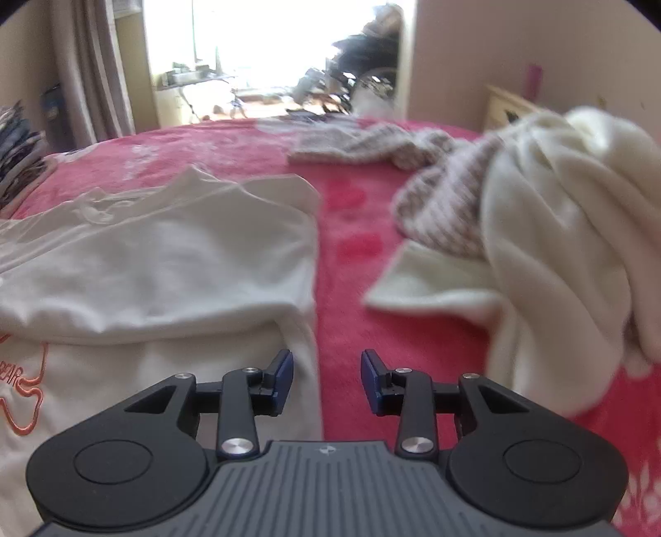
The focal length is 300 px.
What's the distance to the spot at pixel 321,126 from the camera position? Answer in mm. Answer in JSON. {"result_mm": 502}
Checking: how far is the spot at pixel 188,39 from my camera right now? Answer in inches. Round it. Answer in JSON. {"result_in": 64}
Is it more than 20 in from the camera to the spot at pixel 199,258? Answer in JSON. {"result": false}
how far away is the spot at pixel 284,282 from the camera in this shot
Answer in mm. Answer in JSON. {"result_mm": 213}
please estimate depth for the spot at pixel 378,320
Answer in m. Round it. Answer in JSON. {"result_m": 0.21}
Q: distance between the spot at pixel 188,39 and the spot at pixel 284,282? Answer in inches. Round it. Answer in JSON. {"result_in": 101}
